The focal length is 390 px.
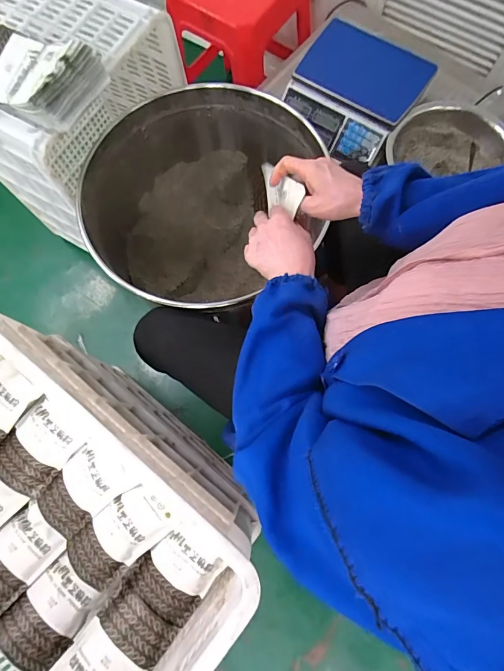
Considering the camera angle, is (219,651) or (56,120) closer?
(219,651)

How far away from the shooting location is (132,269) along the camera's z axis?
105.5 cm

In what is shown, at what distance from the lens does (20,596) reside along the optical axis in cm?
65.8

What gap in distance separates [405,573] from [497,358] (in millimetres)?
104

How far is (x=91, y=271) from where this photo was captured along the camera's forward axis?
1.281 m

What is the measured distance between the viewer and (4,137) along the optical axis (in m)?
0.765

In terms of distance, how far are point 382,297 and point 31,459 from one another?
64.7cm

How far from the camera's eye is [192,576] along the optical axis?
2.004 feet

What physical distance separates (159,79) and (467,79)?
33.33 inches

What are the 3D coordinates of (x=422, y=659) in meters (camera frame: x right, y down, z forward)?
(0.069, 0.131, 0.159)

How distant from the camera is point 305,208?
21.78 inches

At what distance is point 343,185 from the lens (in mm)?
521

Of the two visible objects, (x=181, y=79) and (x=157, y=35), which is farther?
(x=181, y=79)

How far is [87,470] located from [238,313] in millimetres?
387

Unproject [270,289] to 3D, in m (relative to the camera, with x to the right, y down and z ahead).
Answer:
(0.023, -0.059, 0.499)

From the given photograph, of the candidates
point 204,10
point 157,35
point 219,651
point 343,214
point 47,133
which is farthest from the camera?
point 204,10

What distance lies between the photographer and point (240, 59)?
1.160 m

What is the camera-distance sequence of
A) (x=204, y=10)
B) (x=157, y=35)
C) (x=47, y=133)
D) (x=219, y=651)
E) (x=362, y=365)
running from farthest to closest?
(x=204, y=10)
(x=157, y=35)
(x=47, y=133)
(x=219, y=651)
(x=362, y=365)

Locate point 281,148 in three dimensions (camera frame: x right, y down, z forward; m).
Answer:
(0.075, -0.469, 0.986)

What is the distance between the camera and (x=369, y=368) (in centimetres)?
25.1

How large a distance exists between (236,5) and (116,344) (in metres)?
0.989

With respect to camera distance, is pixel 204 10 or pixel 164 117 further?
pixel 204 10

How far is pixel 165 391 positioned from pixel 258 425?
85.3 centimetres
